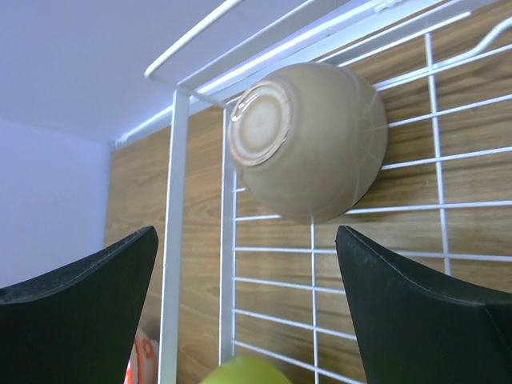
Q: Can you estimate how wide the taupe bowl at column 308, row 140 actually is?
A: 10.0 cm
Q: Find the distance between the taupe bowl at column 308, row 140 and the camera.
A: 17.8 cm
